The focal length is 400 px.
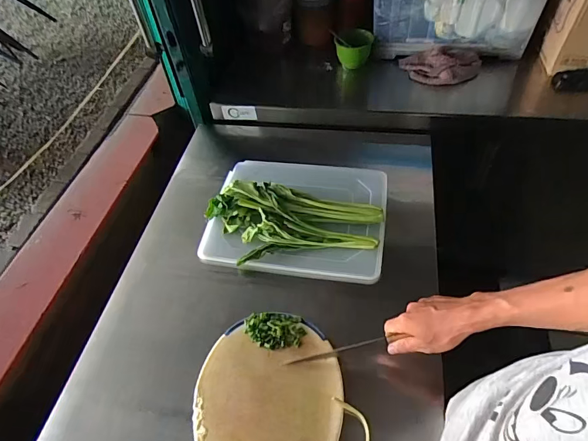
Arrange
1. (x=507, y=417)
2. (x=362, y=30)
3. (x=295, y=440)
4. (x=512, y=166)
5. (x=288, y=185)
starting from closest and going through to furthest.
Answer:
(x=507, y=417) < (x=295, y=440) < (x=288, y=185) < (x=512, y=166) < (x=362, y=30)

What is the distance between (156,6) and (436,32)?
0.682 meters

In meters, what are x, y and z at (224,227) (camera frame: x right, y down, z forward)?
(-0.142, 0.015, 0.816)

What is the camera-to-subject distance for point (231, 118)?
3.496 feet

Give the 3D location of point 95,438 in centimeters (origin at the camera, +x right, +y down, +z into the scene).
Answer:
(-29.5, 32.4, 59.2)

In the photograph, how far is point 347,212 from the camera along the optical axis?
0.787 metres

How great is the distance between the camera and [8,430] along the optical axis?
0.919m

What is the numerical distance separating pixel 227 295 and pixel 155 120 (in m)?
0.675

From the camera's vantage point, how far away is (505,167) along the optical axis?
0.959 meters

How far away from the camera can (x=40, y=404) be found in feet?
3.208

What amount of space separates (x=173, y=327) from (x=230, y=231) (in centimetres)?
21.5

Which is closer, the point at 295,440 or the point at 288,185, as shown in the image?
the point at 295,440

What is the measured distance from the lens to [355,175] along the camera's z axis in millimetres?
878

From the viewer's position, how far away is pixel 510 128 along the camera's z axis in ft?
3.020

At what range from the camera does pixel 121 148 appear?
1104mm

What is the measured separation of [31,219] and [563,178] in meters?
2.414

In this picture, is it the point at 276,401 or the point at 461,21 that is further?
the point at 461,21

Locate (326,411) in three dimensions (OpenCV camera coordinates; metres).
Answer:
(0.048, 0.279, 0.582)

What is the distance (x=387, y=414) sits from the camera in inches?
26.88

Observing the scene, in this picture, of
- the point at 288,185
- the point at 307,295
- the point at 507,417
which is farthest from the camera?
the point at 288,185

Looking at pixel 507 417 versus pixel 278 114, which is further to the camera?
pixel 278 114

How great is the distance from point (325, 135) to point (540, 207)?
0.561 meters

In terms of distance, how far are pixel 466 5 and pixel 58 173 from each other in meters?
2.346
